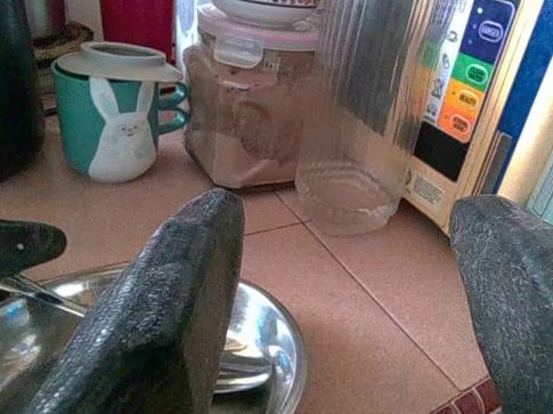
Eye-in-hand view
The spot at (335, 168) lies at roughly 37.1 cm from the camera.
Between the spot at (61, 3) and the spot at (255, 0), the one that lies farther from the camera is the spot at (61, 3).
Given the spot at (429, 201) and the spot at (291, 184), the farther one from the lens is the spot at (291, 184).
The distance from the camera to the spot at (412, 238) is 39.1 cm.
